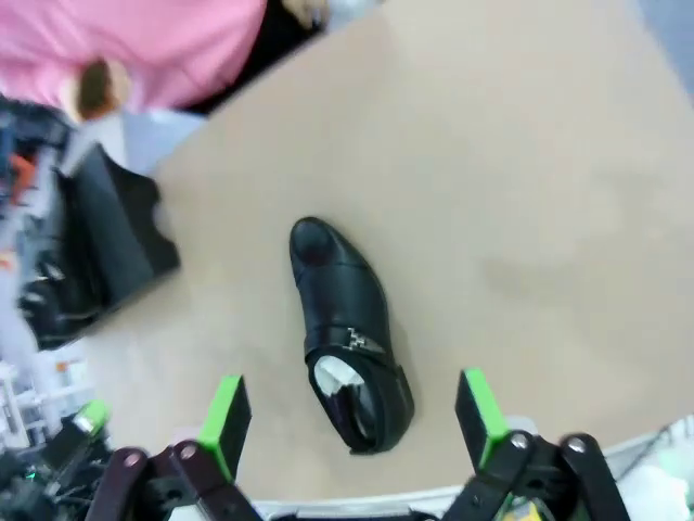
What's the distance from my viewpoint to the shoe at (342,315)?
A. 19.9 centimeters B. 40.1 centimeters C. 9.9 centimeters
B. 40.1 centimeters
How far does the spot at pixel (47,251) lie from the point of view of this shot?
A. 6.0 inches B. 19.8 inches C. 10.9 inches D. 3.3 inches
B. 19.8 inches
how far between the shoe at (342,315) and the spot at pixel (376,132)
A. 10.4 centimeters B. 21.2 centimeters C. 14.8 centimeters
B. 21.2 centimeters
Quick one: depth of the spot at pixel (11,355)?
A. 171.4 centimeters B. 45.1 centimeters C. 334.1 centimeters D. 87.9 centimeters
C. 334.1 centimeters
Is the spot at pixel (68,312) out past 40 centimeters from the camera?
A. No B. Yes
B. Yes
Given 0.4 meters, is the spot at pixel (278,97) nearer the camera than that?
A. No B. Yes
A. No
